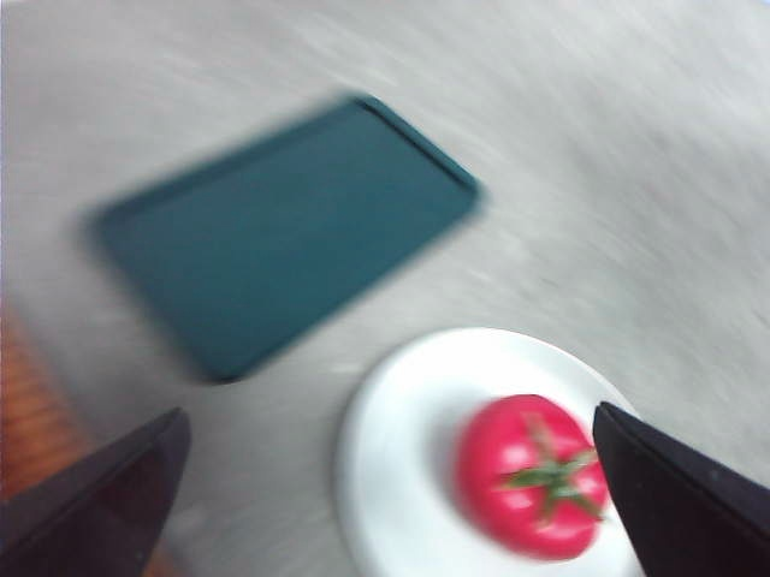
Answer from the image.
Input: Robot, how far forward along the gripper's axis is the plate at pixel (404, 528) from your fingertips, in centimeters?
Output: 12.5 centimeters
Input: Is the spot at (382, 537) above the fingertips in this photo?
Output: no
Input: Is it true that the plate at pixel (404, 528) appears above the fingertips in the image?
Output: no
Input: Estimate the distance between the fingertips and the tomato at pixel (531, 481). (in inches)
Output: 6.4 inches
